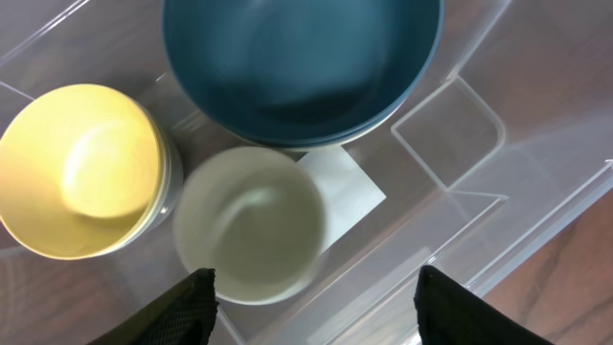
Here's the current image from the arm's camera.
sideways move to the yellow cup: 186 mm to the left
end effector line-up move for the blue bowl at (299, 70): 7 mm to the left and 37 mm up
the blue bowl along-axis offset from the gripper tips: 186 mm
